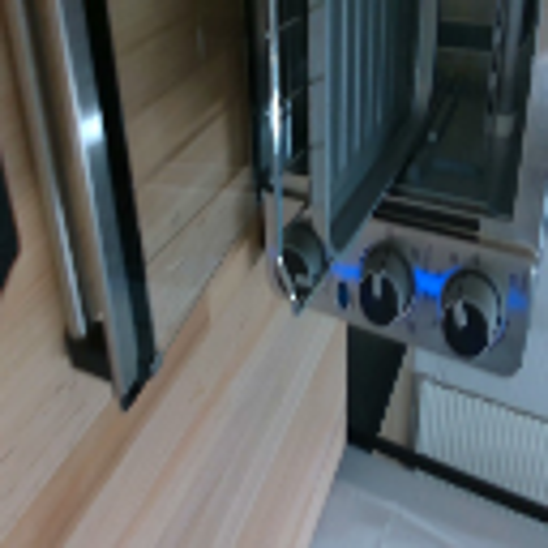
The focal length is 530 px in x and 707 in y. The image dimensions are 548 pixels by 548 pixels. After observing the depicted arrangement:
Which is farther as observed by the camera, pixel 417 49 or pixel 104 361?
pixel 417 49

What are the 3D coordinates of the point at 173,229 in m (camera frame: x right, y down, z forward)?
(-0.063, -0.020, 0.330)

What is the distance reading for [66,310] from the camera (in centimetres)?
25.5

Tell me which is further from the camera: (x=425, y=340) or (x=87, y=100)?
(x=425, y=340)

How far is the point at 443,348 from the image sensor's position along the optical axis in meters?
0.369

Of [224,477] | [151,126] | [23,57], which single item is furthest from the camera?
[224,477]

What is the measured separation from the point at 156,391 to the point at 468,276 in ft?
0.685

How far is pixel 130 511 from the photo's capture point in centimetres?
33.6

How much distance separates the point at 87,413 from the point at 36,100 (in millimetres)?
132

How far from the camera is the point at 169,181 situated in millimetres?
319

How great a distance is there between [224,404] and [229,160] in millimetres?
153

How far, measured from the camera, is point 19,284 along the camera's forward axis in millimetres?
237

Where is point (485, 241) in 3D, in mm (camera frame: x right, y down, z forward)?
(133, -15, 336)

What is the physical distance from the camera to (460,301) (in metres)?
0.332

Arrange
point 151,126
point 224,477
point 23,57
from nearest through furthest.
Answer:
point 23,57 → point 151,126 → point 224,477

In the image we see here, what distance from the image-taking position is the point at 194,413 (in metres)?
0.393

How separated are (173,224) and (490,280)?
0.660ft

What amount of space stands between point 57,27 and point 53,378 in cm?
12.8

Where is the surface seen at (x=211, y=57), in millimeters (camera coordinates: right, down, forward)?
(-41, -104, 343)

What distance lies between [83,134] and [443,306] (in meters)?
0.239

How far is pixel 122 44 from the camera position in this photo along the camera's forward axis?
26.8cm

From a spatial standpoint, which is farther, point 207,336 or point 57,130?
point 207,336

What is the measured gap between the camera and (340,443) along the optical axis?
2.584 ft
